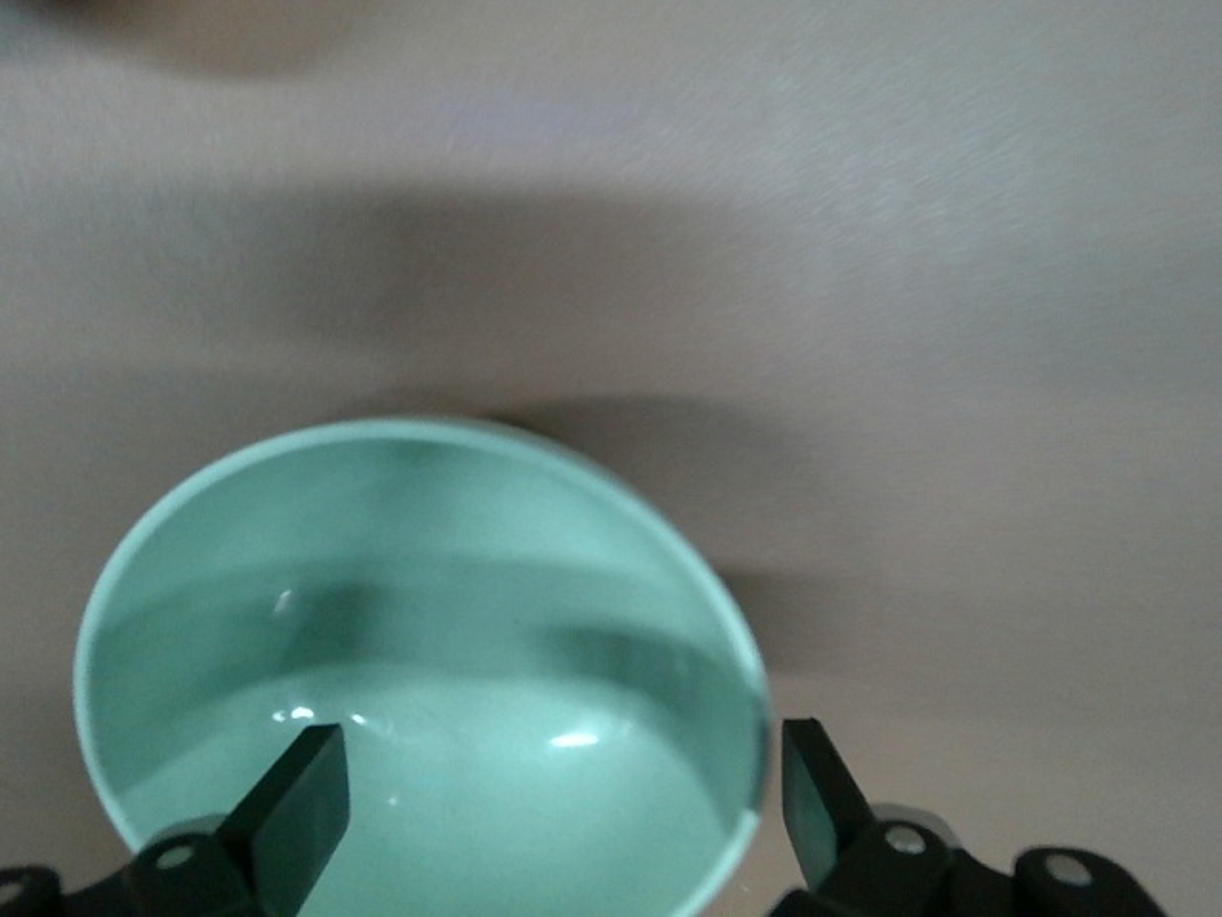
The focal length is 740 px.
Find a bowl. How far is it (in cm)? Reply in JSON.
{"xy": [411, 633], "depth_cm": 18.9}
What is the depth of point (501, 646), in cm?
18.9
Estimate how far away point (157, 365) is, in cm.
17.3
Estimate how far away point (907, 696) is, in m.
0.193
